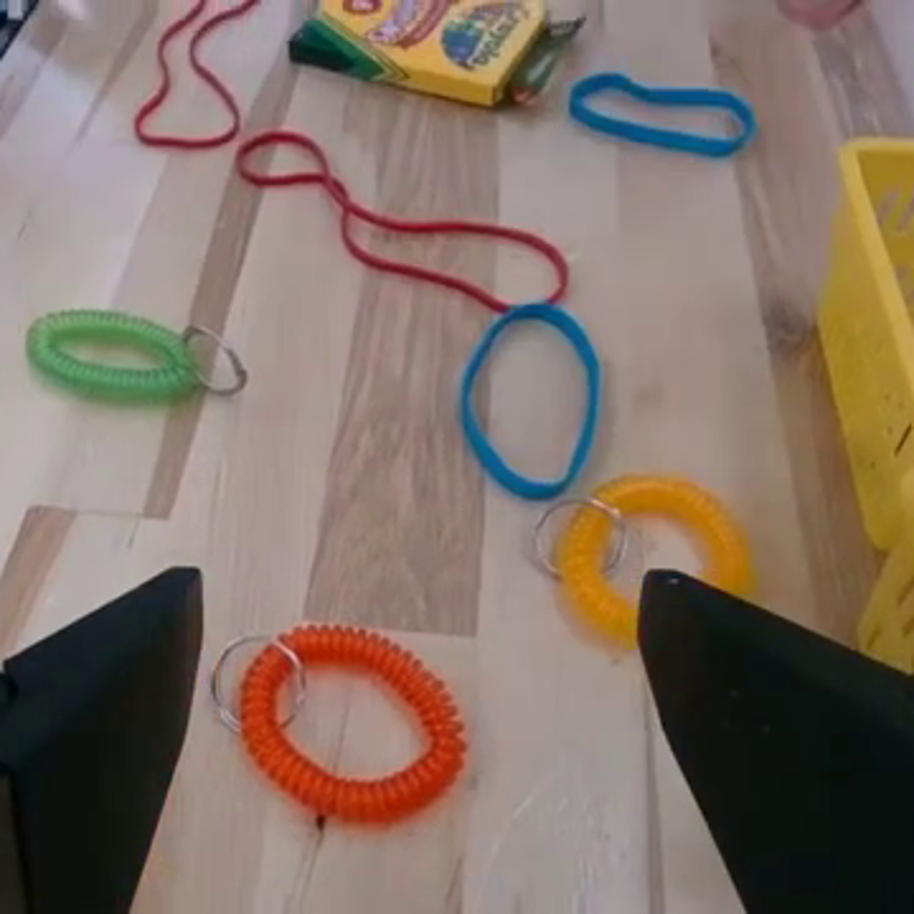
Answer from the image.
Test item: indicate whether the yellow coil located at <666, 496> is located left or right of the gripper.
right
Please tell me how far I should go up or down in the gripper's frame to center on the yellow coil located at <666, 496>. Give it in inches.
down 1.4
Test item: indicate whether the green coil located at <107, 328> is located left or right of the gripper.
left
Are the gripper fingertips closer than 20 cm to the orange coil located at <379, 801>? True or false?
true
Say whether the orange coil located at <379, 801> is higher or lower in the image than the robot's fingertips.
lower
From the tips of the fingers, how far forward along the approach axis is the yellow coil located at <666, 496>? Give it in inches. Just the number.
4.6
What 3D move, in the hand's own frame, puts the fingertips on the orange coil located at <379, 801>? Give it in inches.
left 0.1, down 3.3, forward 2.1
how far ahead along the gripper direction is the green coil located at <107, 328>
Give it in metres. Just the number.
0.177
